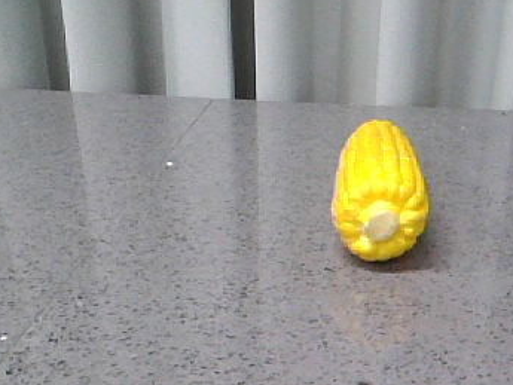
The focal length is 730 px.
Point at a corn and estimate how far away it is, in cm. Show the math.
Location: (381, 192)
Opposite edges: (335, 191), (427, 191)
Apparent size = 427 - 335 = 92 px
True size ≈ 4.7 cm
Depth = focal length × true size / apparent size = 730 × 4.7 / 92 = 37.3 cm
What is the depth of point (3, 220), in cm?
40.9
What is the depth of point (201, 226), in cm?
41.1
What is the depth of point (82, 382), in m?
0.27
